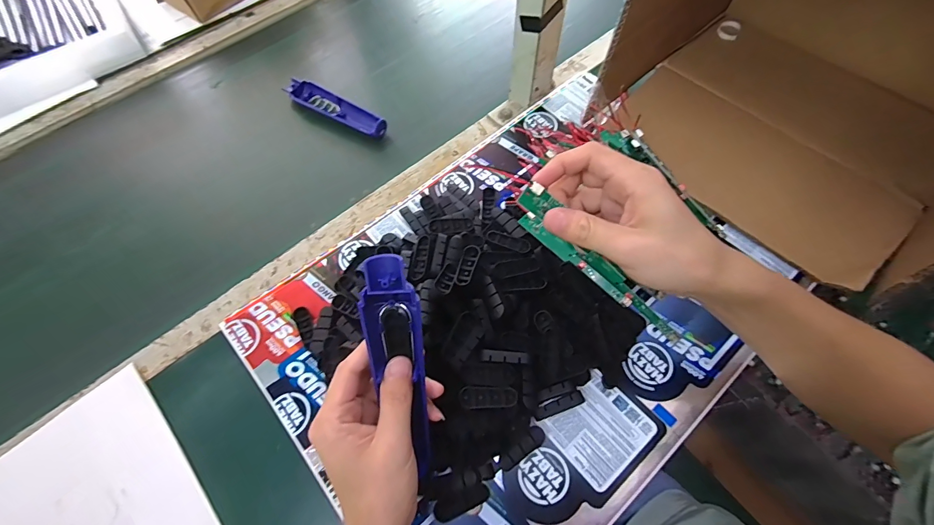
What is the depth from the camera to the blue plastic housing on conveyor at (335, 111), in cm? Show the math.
Edges: (289, 85), (385, 133)
Real size across the line of sight ≈ 15.1 cm
Size in pixels = √((385 − 289)² + (133 − 85)²) = 107 px
Focal length ≈ 400 px
Depth = focal length × real size / size in pixels = 400 × 15.1 / 107 = 56.4 cm
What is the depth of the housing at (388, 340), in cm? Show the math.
Edges: (382, 254), (420, 482)
Real size across the line of sight ≈ 16.2 cm
Size in pixels = √((420 − 382)² + (482 − 254)²) = 231 px
Depth = focal length × real size / size in pixels = 400 × 16.2 / 231 = 28.1 cm
